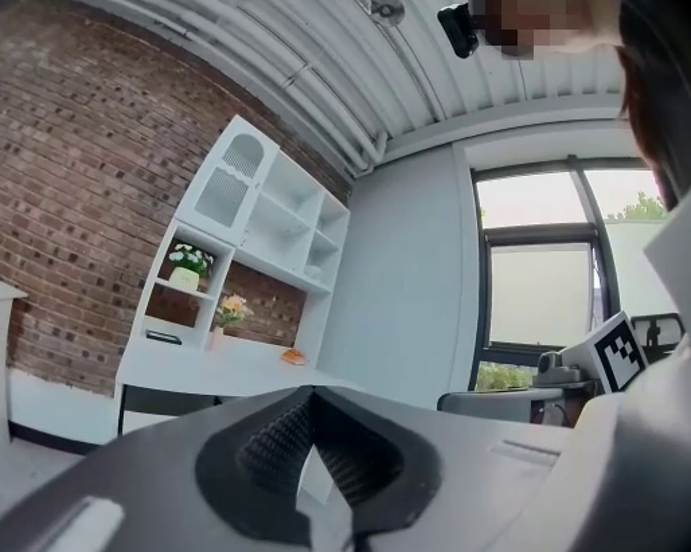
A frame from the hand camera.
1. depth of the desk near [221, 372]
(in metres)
0.57
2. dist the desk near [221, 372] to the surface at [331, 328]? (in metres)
1.07
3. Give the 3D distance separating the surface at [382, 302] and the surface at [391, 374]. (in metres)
0.49
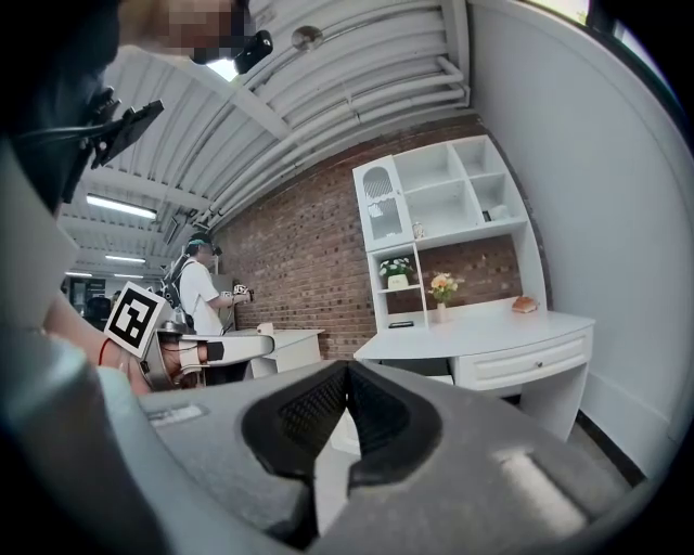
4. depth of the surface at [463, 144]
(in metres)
0.79
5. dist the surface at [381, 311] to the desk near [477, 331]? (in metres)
0.54
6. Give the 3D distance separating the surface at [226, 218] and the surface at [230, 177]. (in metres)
0.78
